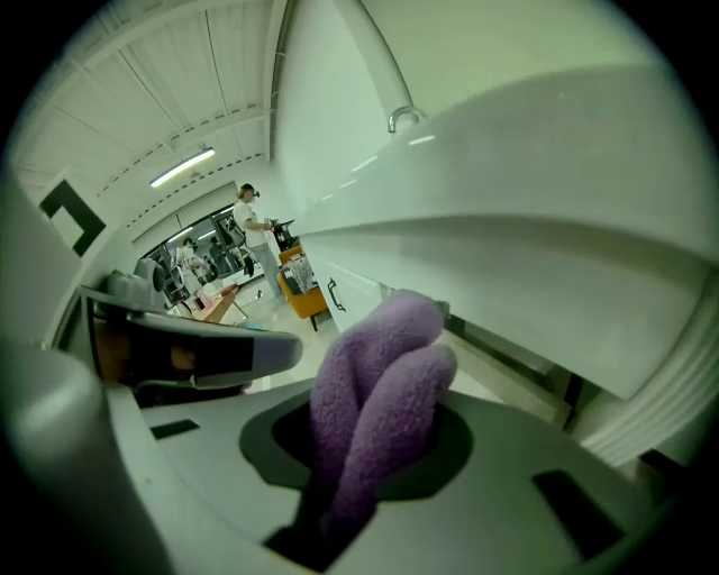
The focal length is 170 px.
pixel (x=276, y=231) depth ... 352cm
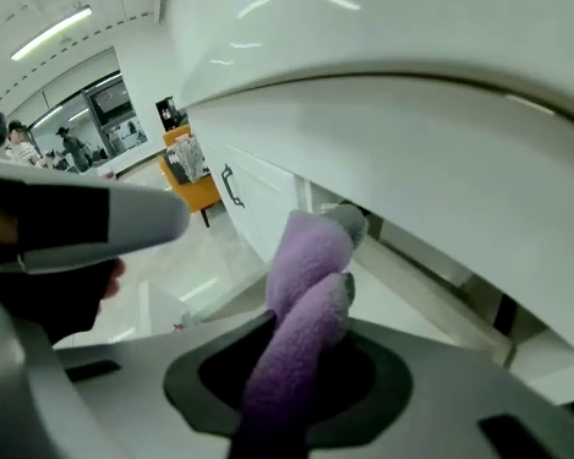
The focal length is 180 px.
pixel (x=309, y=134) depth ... 14cm
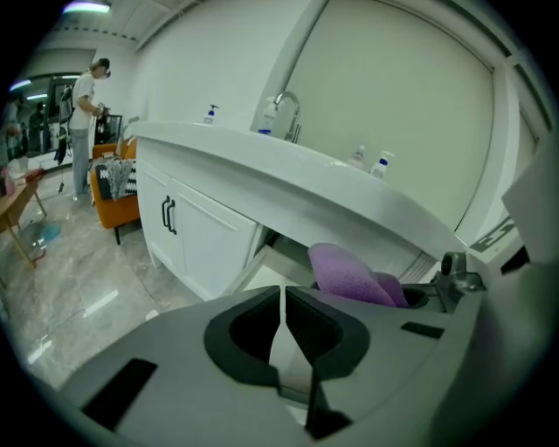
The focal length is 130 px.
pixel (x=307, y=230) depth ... 21cm
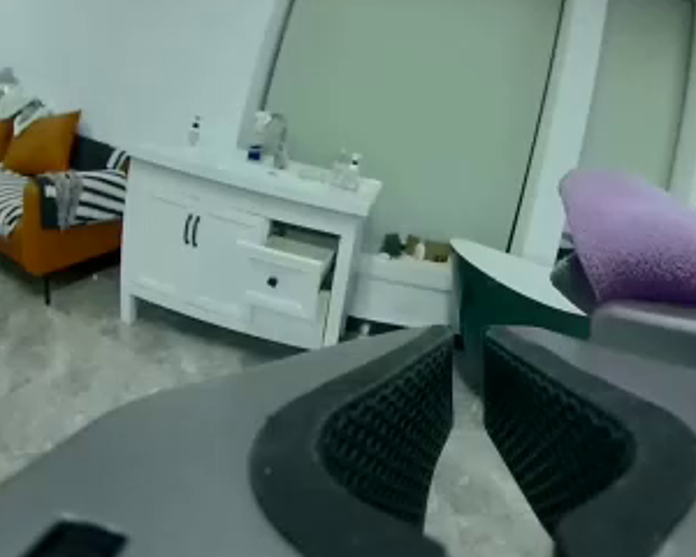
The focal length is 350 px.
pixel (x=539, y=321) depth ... 103cm
